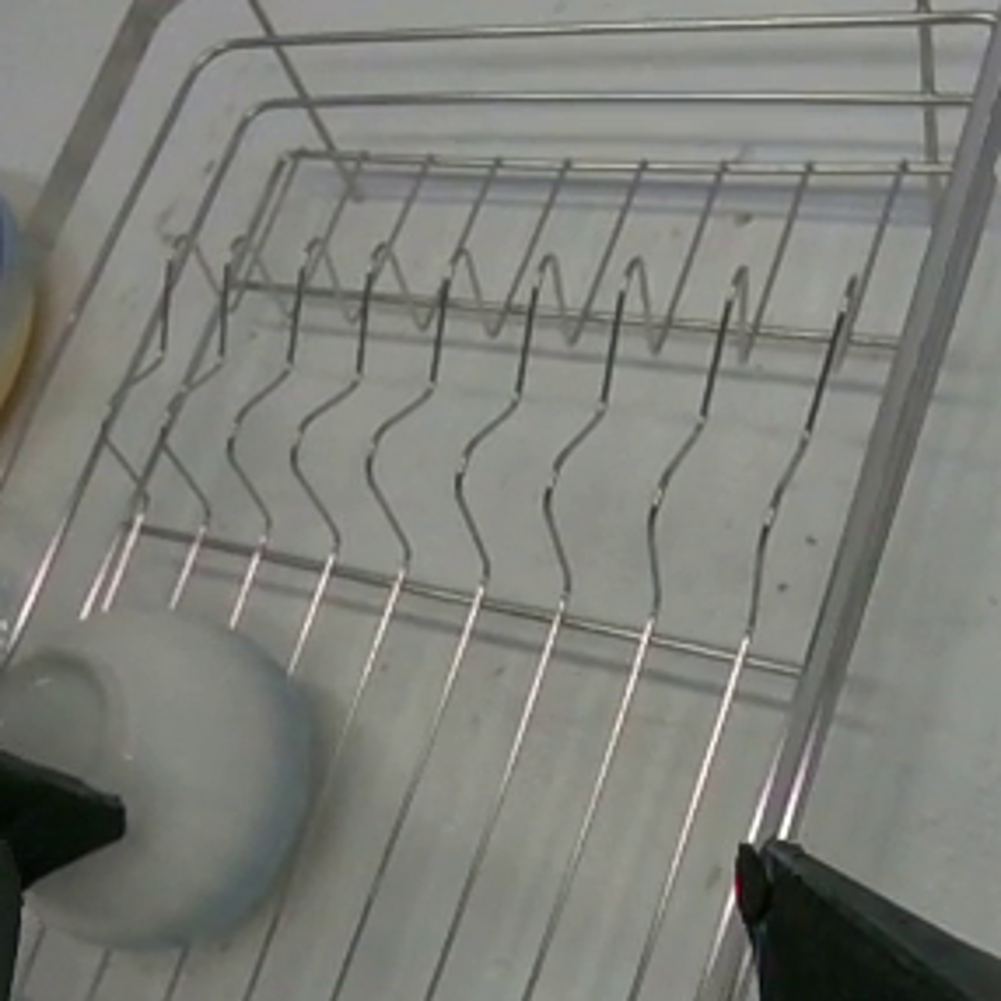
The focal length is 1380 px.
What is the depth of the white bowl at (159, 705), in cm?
44.2
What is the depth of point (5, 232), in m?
0.618
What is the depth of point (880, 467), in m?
0.323
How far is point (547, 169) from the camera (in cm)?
52.7
